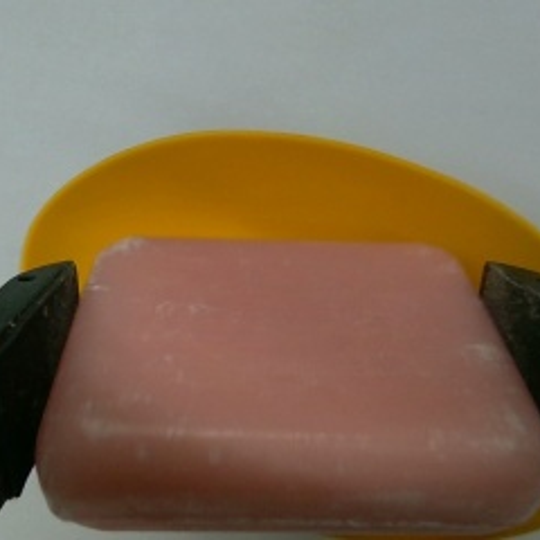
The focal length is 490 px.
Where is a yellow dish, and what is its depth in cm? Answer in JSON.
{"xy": [214, 185], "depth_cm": 12.8}
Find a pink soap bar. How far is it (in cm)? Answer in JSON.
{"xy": [291, 392], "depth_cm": 7.1}
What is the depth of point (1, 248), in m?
0.187
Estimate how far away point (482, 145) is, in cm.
16.5
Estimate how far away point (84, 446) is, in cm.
6.6
